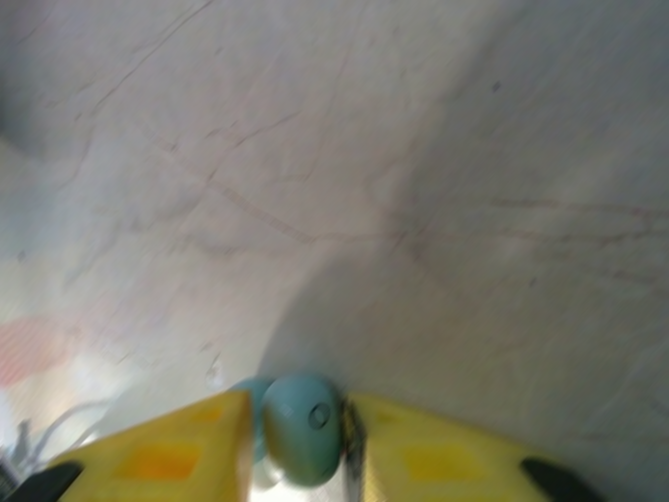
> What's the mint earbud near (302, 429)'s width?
0.015 metres.
